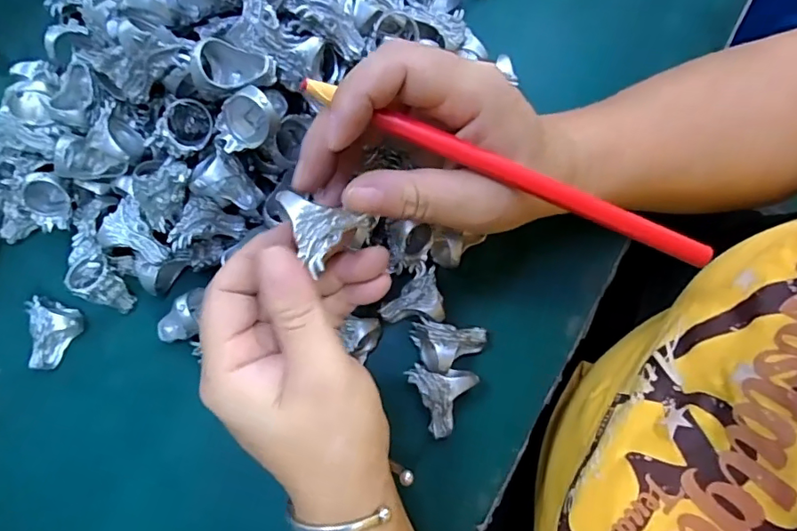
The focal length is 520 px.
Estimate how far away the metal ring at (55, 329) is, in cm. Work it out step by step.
Edges: (45, 297), (45, 371)
Physical span across the view ≈ 4.1 cm
Span in pixels = 371 − 297 = 74 px
Depth = focal length × physical span ÷ span in pixels = 520 × 4.1 ÷ 74 = 28.8 cm
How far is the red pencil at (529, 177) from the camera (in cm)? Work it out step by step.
Edges: (300, 83), (710, 260)
Physical span across the view ≈ 17.4 cm
Span in pixels = √((710 − 300)² + (260 − 83)²) = 447 px
Depth = focal length × physical span ÷ span in pixels = 520 × 17.4 ÷ 447 = 20.2 cm
